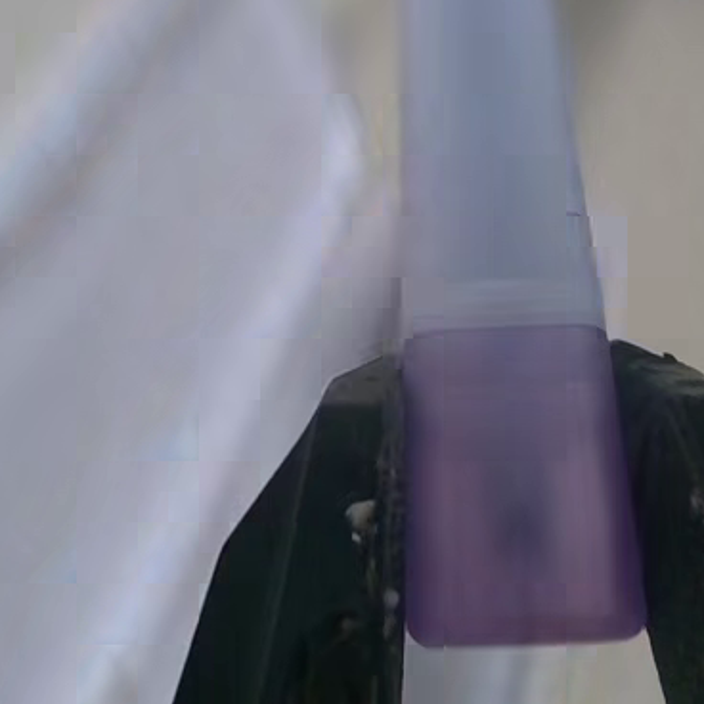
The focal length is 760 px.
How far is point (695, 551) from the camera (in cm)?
6.8
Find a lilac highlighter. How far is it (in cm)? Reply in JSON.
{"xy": [523, 555], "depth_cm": 7.9}
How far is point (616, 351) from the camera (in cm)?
9.6
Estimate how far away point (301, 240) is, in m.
0.244
